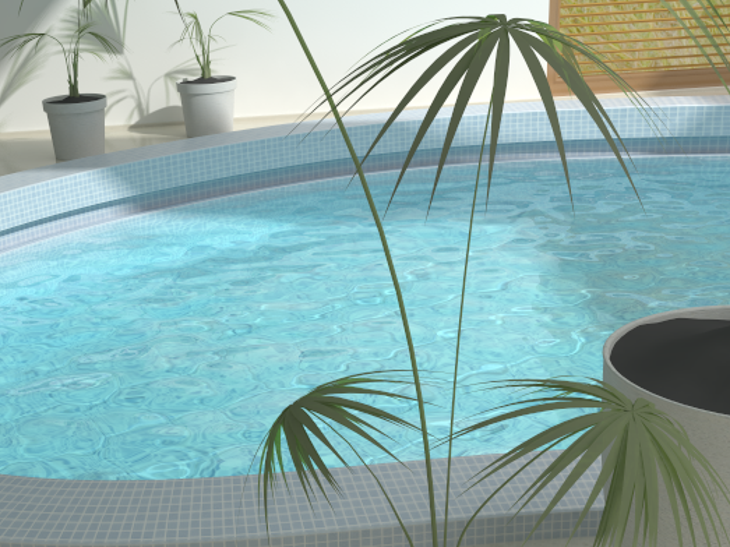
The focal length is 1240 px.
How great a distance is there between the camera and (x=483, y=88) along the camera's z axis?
918 centimetres

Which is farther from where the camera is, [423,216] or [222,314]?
[423,216]

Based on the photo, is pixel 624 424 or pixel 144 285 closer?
pixel 624 424

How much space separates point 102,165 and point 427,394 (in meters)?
3.32

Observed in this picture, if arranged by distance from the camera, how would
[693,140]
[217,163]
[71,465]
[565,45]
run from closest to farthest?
[565,45] < [71,465] < [217,163] < [693,140]

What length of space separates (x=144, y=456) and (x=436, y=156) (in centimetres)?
472

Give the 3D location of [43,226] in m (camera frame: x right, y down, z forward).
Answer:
(-1.86, -0.28, 7.11)

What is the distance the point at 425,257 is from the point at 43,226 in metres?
2.27

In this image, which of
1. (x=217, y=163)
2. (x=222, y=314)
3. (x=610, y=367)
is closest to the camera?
(x=610, y=367)

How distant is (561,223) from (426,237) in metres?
0.78

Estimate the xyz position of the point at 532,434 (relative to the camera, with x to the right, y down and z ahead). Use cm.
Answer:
(58, 56, 436)

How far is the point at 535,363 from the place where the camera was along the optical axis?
5012 millimetres

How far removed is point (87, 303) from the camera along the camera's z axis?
588 centimetres

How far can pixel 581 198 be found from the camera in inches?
297

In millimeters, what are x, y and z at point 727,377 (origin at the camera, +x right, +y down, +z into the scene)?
(687, 201, 2430)

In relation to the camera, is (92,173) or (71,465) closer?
(71,465)

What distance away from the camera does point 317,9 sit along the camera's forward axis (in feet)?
29.0

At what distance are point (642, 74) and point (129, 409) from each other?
600 centimetres

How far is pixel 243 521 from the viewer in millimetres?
3080

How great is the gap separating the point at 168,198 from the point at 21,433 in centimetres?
344

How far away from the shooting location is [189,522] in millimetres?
3077

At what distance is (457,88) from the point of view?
916cm

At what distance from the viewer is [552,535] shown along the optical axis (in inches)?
124
